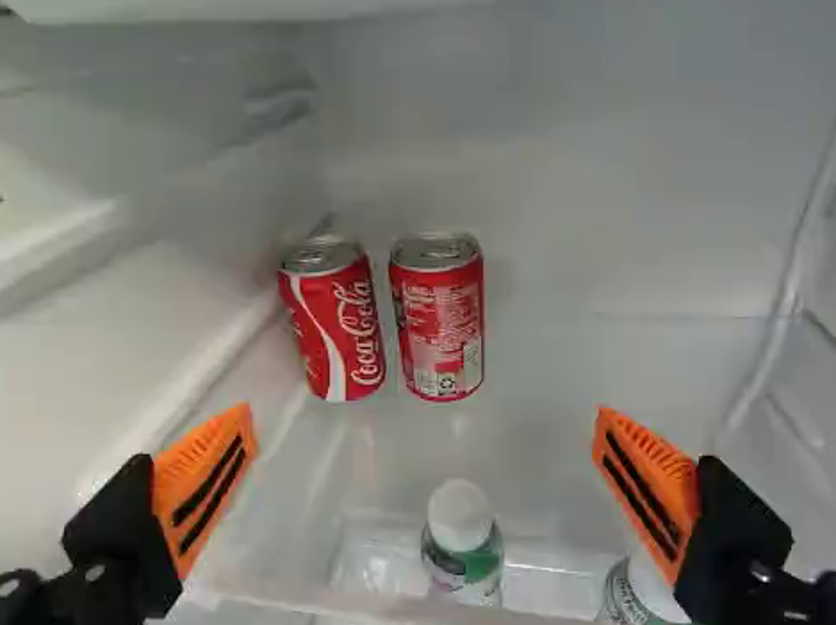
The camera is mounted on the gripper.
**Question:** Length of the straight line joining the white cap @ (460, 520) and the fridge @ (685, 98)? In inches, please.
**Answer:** Around 12.3 inches, point to point.

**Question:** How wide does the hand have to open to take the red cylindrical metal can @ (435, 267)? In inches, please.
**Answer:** About 2.1 inches, judging by the image.

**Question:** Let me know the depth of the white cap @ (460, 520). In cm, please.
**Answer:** 25.9 centimetres from the camera.

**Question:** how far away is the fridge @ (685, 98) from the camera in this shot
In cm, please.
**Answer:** 28.1 centimetres, roughly.

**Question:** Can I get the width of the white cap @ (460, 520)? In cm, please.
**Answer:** I'd put it at 3.9 centimetres.

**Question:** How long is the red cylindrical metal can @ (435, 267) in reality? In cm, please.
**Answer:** Somewhere around 10.9 centimetres.

